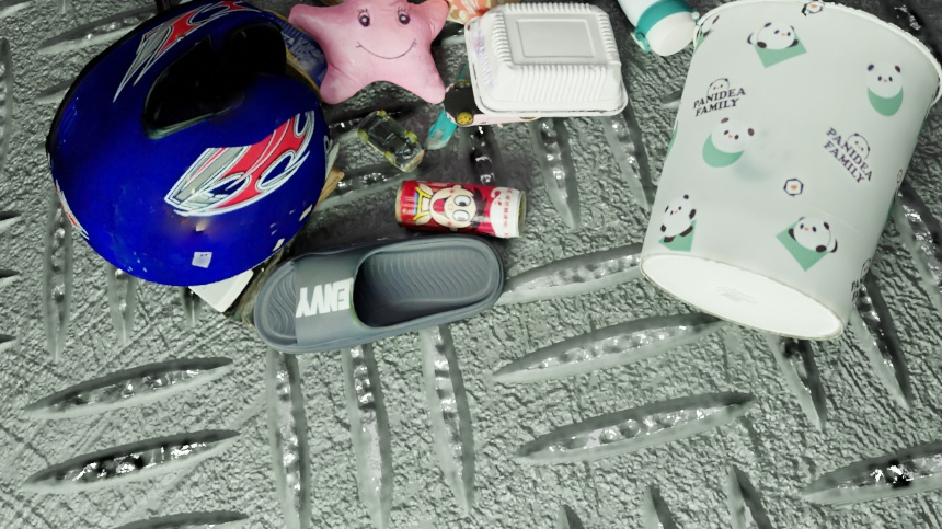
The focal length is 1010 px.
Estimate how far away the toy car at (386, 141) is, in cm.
115.0
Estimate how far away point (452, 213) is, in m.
1.05
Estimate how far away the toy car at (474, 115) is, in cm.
114.1
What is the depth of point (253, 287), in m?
1.10
